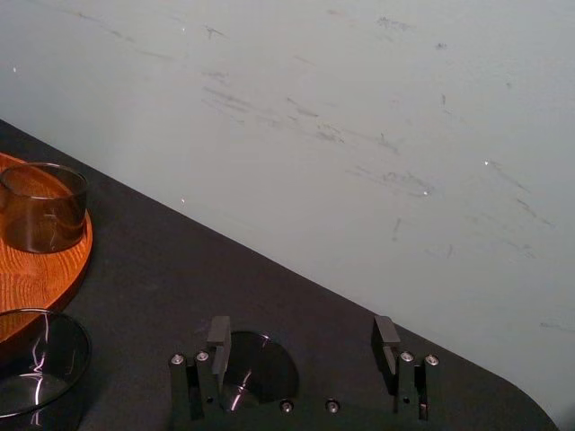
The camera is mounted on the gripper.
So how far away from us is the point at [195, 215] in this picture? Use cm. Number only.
46.6
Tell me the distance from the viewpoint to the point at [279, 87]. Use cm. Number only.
38.1
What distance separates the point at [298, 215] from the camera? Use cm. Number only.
42.2
